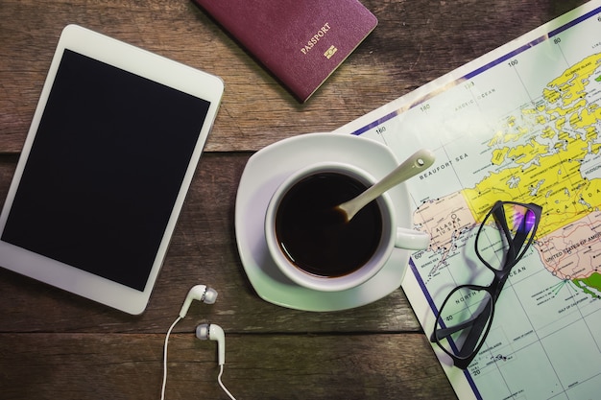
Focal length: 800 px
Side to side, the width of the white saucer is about 13.9 centimetres.
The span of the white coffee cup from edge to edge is 9.3 centimetres.
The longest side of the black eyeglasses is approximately 14.1 centimetres.
